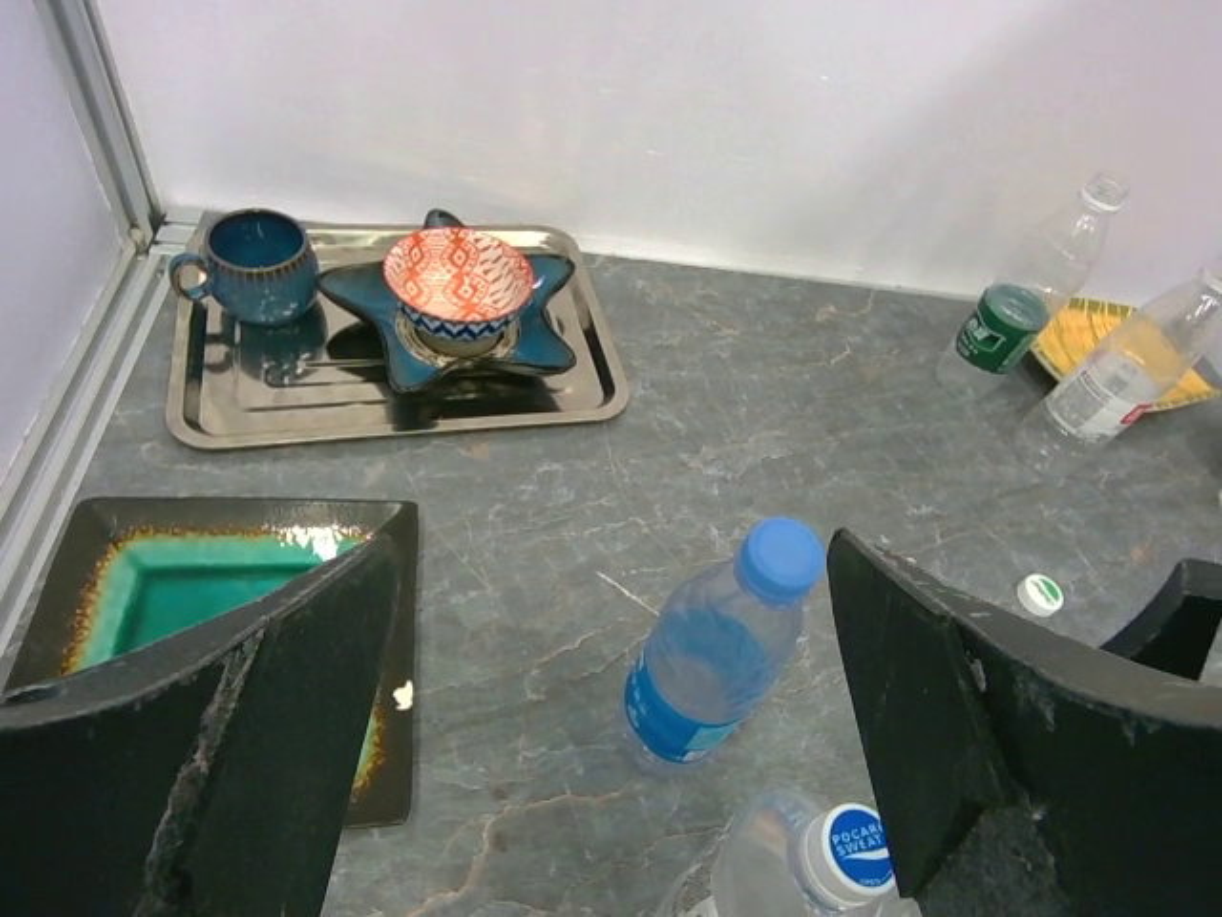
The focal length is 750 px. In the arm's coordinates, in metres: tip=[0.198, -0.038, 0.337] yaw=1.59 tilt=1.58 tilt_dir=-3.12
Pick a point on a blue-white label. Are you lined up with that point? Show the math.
Blue-white label: pixel (676, 736)
Going straight down, the gripper lands at: (494, 888)
Gap right in the image ≈ 0.082 m
Gap up in the image ≈ 0.058 m
Image right, in the arm's axes = (cos(yaw), sin(yaw)) = (cos(1.59), sin(1.59)) = (-0.019, 1.000)
Image up, in the arm's axes = (-sin(yaw), cos(yaw)) = (-1.000, -0.019)
Move = gap right * image right + gap up * image up = 0.082 * (-0.019, 1.000) + 0.058 * (-1.000, -0.019) = (-0.060, 0.081) m
Target = tip + move = (0.198, -0.038) + (-0.060, 0.081) = (0.138, 0.043) m
Distance to move = sqrt((-0.060)^2 + 0.081^2) = 0.101 m
Lined up (within 0.02 m)? 0.101 >= 0.02, so no
